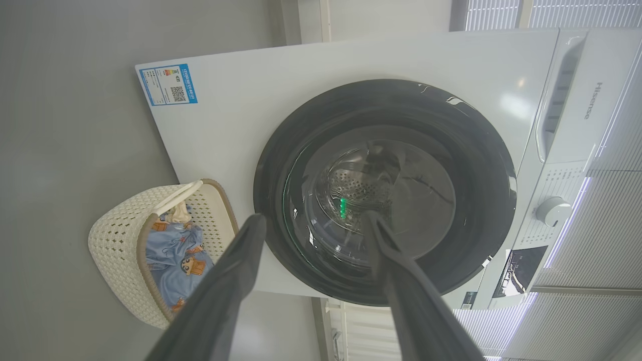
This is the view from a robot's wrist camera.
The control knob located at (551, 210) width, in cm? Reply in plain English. About 5.3 cm across.
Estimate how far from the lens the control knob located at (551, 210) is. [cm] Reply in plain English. Its depth is about 44.0 cm.
